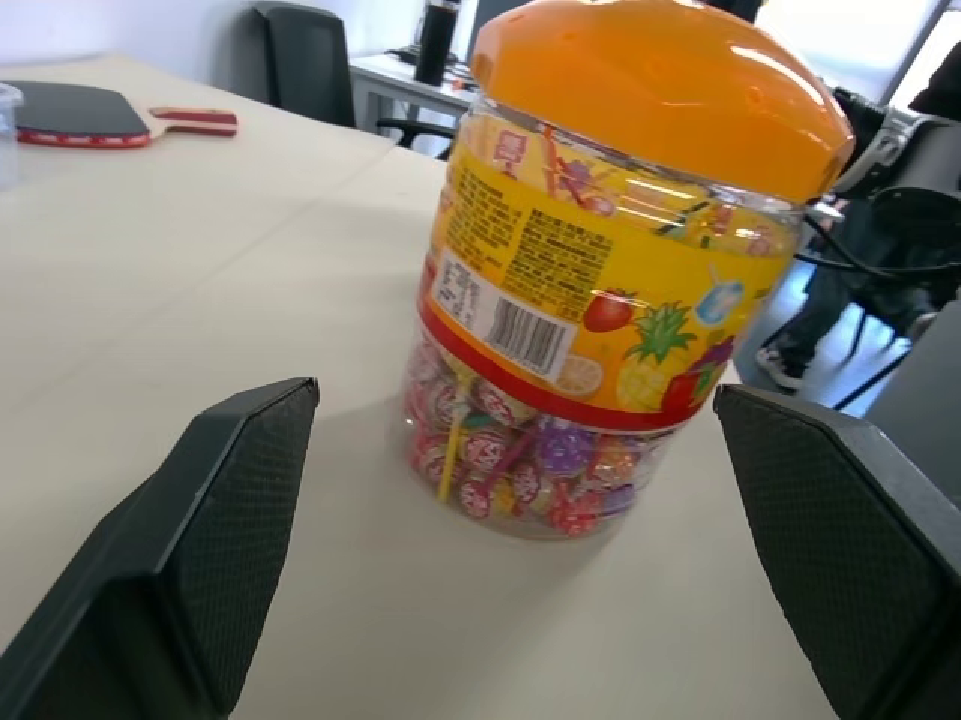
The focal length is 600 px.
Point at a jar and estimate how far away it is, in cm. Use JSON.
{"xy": [631, 272], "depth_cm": 16.9}
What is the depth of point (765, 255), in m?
0.176
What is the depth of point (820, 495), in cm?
7.2
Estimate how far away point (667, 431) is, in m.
0.215
